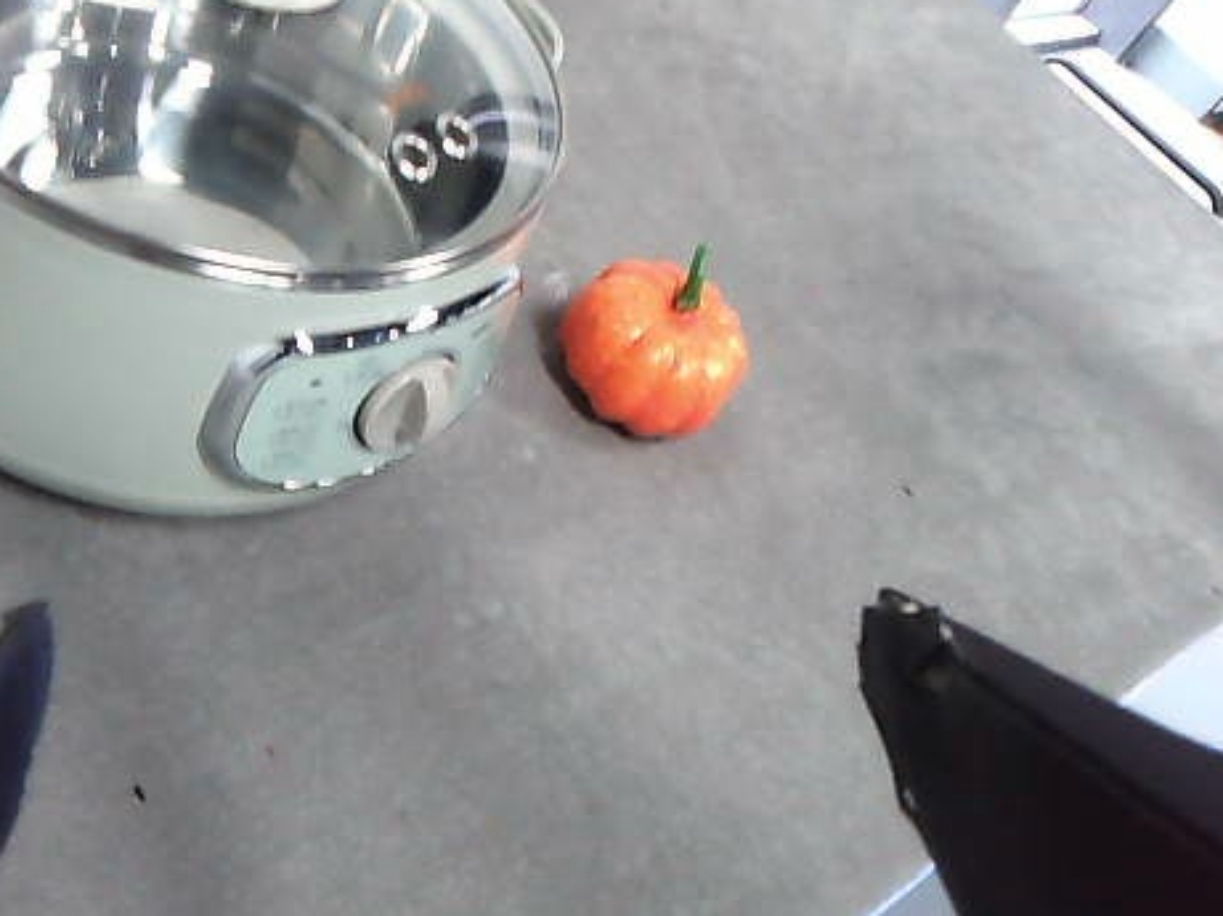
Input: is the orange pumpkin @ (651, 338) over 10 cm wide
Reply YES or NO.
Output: NO.
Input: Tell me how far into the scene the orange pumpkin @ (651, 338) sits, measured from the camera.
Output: 52.3 cm.
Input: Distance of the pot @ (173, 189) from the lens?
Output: 53.2 cm.
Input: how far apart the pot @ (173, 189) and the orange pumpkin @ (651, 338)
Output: Around 22.0 cm, point to point.
